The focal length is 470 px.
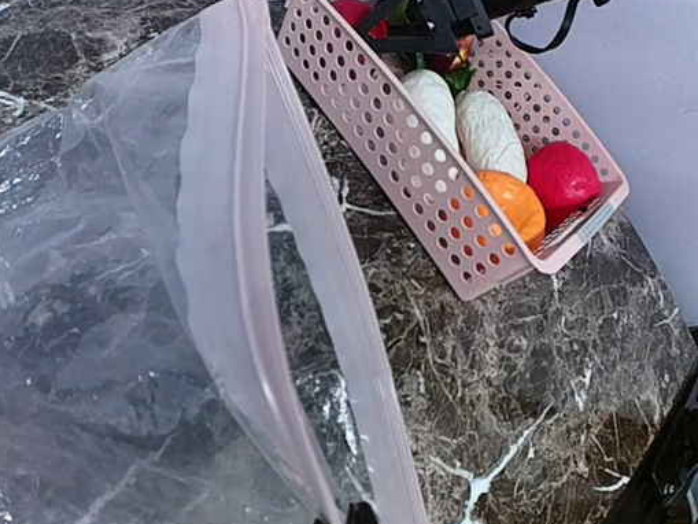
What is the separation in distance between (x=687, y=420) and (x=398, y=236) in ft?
1.246

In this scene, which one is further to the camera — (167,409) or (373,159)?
(373,159)

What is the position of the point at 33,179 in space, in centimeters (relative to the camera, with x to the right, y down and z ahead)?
(-19.6, -5.3, 24.5)

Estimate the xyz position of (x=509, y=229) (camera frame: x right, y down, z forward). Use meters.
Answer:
(0.098, -0.020, 0.277)

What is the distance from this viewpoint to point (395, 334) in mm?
308

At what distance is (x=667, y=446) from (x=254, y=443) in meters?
0.408

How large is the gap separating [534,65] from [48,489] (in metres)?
0.502

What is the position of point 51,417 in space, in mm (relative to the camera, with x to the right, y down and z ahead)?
(-152, 79, 198)

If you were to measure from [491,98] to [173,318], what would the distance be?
0.330m

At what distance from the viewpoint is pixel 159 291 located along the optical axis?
25.3cm

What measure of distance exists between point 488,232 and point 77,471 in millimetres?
277

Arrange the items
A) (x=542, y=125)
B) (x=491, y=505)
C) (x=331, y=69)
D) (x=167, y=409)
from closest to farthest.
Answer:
1. (x=167, y=409)
2. (x=491, y=505)
3. (x=331, y=69)
4. (x=542, y=125)

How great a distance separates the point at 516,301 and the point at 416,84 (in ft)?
0.627

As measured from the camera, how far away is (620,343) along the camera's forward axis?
0.416m

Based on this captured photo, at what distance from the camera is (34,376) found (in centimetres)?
20.3

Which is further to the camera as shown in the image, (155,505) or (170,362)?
(170,362)

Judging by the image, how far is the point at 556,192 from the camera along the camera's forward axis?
37.4 centimetres

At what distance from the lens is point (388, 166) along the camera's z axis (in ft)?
1.098

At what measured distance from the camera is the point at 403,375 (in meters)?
0.298

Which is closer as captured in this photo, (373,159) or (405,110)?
(405,110)

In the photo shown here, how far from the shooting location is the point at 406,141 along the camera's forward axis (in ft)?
1.016

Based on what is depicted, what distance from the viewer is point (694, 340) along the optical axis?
1.635 ft

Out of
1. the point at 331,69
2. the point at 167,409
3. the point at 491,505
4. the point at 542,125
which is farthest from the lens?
the point at 542,125
